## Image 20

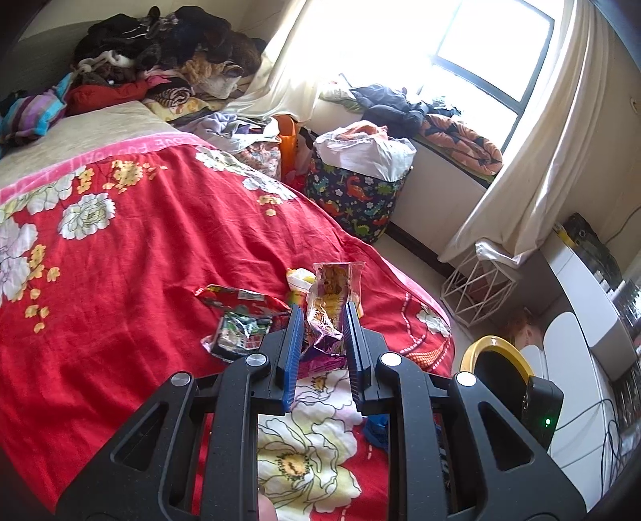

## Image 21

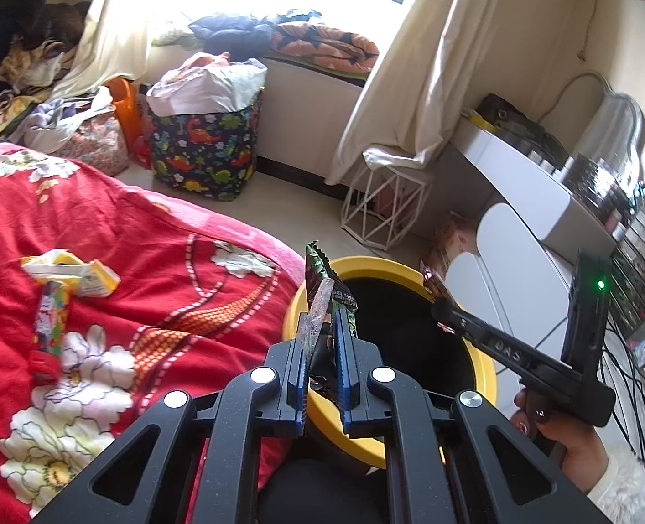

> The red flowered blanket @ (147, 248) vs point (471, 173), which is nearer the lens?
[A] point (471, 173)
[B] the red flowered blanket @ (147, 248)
[B]
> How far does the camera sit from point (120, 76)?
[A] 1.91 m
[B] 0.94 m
[B]
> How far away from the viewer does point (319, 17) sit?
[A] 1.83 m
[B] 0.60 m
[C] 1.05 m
[C]
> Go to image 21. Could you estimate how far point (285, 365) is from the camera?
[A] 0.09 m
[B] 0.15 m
[A]
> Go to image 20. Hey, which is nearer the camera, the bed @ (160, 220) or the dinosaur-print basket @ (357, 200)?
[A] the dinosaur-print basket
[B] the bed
[B]
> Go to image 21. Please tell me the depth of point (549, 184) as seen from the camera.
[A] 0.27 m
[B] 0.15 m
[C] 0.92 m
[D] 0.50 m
[D]
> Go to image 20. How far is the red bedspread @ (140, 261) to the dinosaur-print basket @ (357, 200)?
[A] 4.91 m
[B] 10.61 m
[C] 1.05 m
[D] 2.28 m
[C]
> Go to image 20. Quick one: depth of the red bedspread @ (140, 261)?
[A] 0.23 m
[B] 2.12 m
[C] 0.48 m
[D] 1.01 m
[A]
